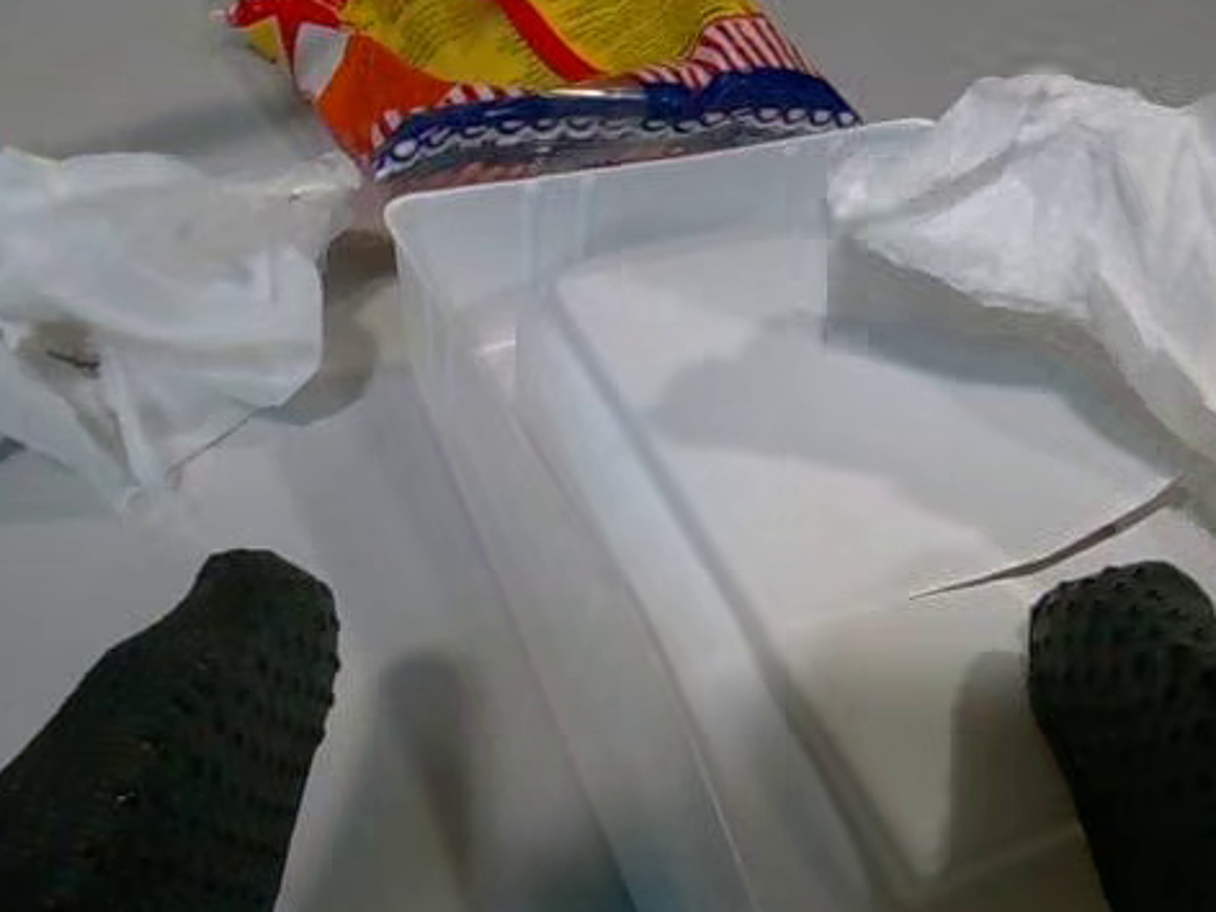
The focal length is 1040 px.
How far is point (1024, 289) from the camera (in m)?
0.11
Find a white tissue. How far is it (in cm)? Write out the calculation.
Location: (109, 307)
Opposite edges: (65, 462), (82, 158)
Size in pixels = sqrt((82 - 65)^2 + (462 - 158)^2) = 304 px
Real size: about 4.4 cm
Distance = focal length * real size / size in pixels = 1040 * 4.4 / 304 = 15.1 cm
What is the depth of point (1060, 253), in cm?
10.5
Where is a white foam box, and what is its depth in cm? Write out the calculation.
Location: (727, 439)
Opposite edges: (579, 767), (1181, 515)
Size in pixels = sqrt((1181 - 579)^2 + (767 - 515)^2) = 653 px
Real size: about 7.5 cm
Distance = focal length * real size / size in pixels = 1040 * 7.5 / 653 = 11.9 cm
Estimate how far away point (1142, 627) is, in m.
0.08
